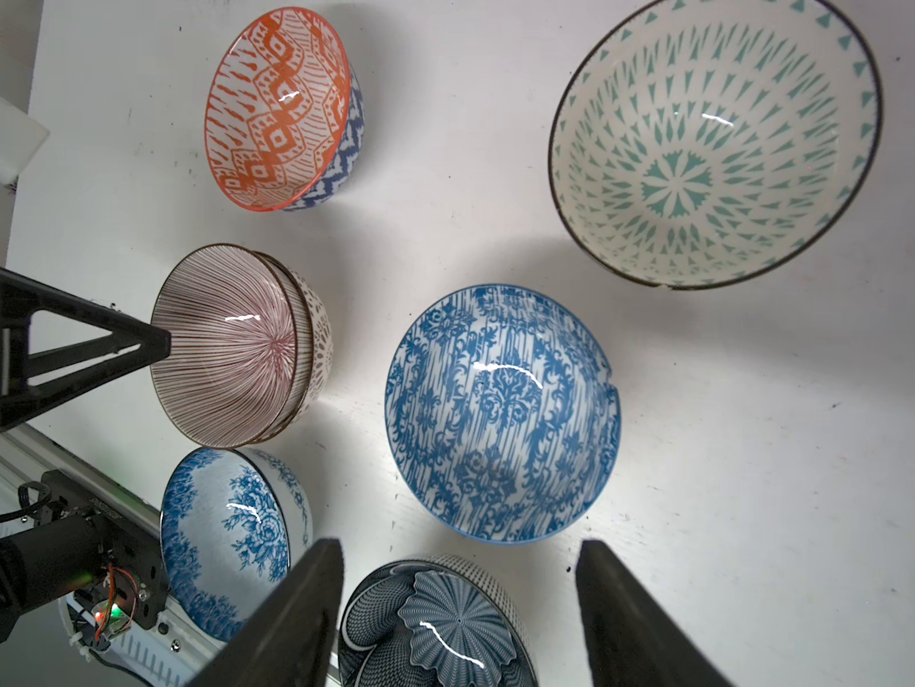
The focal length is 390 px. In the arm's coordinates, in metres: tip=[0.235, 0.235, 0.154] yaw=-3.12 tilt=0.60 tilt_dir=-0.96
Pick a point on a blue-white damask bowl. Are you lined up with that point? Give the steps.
Blue-white damask bowl: pixel (499, 410)
Spot straight below the gripper: (534, 442)
Gap right in the picture ≈ -0.022 m
Gap up in the picture ≈ 0.015 m
Picture right, in the arm's axes = (cos(yaw), sin(yaw)) = (cos(-3.12), sin(-3.12)) = (-1.000, -0.022)
Picture up, in the arm's axes = (-sin(yaw), cos(yaw)) = (0.022, -1.000)
Move = gap right × picture right + gap up × picture up = -0.022 × (-1.000, -0.022) + 0.015 × (0.022, -1.000) = (0.022, -0.015) m
Target = tip + move = (0.235, 0.235) + (0.022, -0.015) = (0.257, 0.220) m
Length of the move = √(0.022² + (-0.015)²) = 0.027 m
Lined up (within 0.02 m)? 0.027 ≥ 0.02, so no
